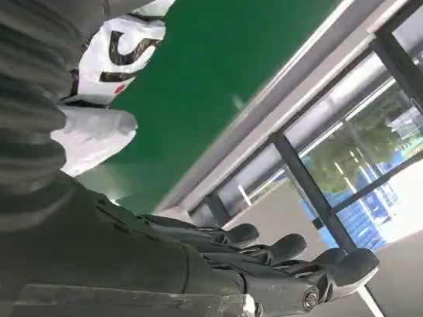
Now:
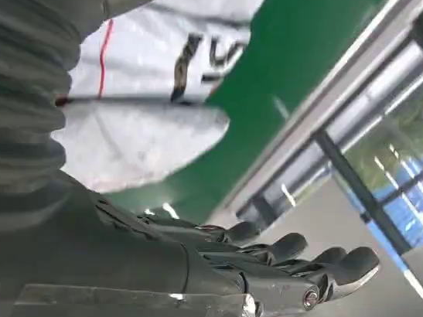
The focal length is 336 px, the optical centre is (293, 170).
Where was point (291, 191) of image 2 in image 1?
[248, 191]
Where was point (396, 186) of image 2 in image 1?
[354, 192]
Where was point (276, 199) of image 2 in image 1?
[232, 199]
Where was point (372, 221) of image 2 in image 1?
[324, 227]
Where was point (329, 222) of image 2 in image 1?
[285, 225]
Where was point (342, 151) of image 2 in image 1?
[301, 155]
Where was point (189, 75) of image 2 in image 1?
[82, 73]
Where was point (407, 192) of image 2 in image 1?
[365, 197]
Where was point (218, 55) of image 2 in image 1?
[122, 51]
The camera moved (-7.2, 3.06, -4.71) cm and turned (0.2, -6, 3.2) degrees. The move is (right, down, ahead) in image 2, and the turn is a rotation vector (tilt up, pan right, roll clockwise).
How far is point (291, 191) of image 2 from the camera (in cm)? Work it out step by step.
Match in image 1: (248, 191)
Lens distortion: small
Corrected for the turn = (248, 191) rotated by (-0.2, 6, -3.2) degrees = (285, 193)
Disparity in x = 285 − 291 = -6 px, too small to triangulate
Depth ≈ 394.7 cm
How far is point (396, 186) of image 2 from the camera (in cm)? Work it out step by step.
Match in image 1: (354, 192)
Lens distortion: small
Corrected for the turn = (354, 192) rotated by (-0.2, 6, -3.2) degrees = (392, 189)
Disparity in x = 392 − 396 = -4 px, too small to triangulate
Depth ≈ 313.6 cm
